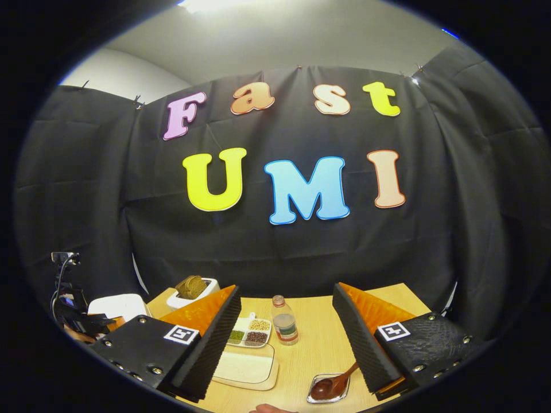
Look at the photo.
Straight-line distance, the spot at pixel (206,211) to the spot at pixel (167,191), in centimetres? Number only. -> 27.4
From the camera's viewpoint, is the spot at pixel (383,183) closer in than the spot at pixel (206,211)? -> yes
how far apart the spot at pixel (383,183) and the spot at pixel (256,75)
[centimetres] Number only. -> 97.0
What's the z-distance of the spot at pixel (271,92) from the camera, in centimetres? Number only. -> 80.1
